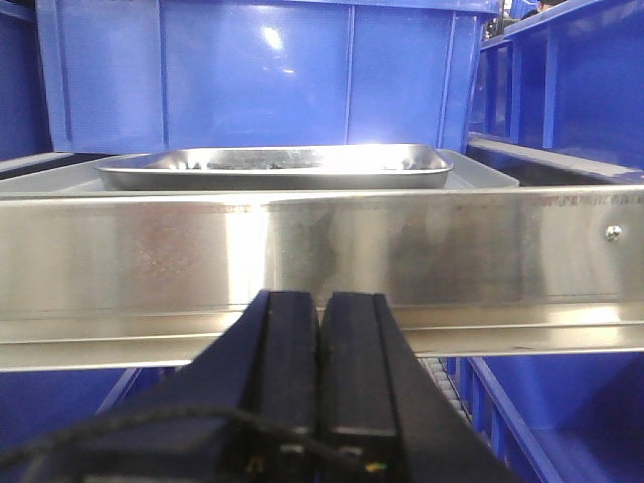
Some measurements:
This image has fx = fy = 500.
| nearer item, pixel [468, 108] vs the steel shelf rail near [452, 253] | the steel shelf rail near [452, 253] |
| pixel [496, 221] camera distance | 0.249 m |
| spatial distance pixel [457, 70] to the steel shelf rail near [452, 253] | 0.333 m |
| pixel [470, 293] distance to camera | 0.257 m |
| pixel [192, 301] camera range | 0.252 m |
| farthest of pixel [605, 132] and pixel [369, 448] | pixel [605, 132] |
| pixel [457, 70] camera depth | 0.524 m |
